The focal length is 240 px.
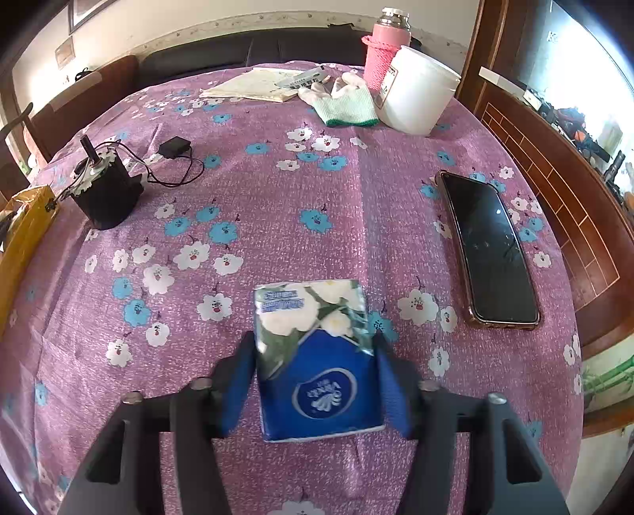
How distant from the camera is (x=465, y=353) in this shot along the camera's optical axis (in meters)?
0.123

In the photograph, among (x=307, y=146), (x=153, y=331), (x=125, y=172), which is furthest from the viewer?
(x=307, y=146)

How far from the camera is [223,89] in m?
0.325

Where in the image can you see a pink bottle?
(383, 48)

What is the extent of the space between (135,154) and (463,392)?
0.398m

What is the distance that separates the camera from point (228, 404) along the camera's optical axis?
0.068 meters

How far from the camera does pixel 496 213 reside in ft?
0.577

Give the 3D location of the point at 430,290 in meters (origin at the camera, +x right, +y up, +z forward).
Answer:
(0.075, -0.011, 0.143)

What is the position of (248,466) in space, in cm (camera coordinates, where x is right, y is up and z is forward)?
(-3.2, -9.5, 8.8)

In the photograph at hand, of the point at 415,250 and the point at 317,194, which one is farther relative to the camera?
the point at 317,194

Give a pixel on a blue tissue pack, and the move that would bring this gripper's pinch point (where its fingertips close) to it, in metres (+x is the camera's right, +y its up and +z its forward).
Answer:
(317, 356), offset (0.001, 0.001, -0.031)

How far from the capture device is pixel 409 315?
13.5 cm

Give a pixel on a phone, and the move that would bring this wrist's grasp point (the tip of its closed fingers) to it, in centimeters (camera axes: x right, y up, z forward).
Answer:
(489,247), offset (14.0, 5.7, 2.7)

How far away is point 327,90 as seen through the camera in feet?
0.988

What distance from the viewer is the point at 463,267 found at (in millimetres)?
149

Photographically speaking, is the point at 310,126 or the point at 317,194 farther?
the point at 310,126

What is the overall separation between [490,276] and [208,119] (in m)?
0.358

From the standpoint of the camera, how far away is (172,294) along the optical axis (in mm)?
133

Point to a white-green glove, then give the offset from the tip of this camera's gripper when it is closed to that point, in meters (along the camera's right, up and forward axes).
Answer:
[344,103], offset (0.036, 0.236, 0.106)

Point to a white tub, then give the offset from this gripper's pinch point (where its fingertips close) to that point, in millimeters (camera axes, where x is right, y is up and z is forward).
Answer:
[417,95], offset (115, 235, 71)

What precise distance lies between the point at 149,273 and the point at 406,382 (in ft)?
0.535

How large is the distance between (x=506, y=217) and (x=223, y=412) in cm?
25.9
